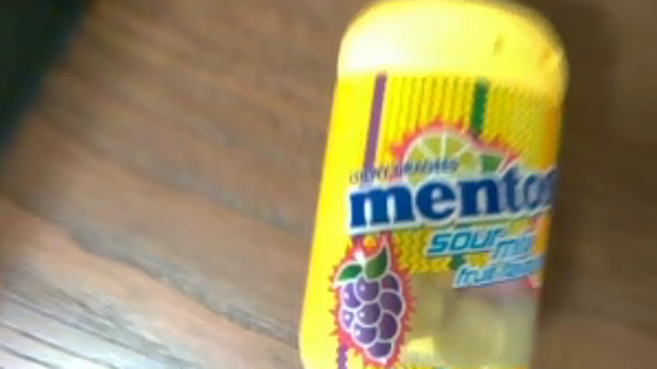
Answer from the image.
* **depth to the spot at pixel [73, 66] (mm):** 227
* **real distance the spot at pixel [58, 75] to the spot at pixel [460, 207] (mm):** 136
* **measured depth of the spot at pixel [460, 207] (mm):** 151
